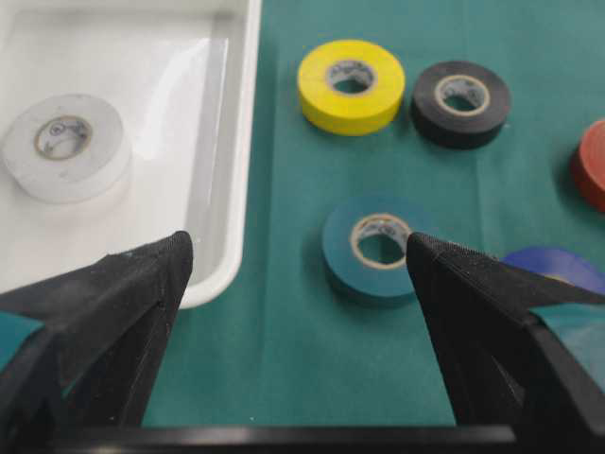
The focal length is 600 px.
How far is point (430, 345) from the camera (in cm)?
33.7
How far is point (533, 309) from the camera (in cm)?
10.2
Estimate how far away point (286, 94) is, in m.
0.435
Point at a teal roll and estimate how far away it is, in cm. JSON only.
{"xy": [374, 283], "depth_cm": 33.5}
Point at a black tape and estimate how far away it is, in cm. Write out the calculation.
Pixel: (458, 128)
Edges: (412, 104), (509, 104)
Apparent span = 509 − 412 = 97 px
Real span ≈ 6.6 cm
Distance from the camera = focal length × real span ÷ apparent span = 600 × 6.6 ÷ 97 = 40.8 cm
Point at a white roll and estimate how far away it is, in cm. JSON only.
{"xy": [66, 148], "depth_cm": 40.0}
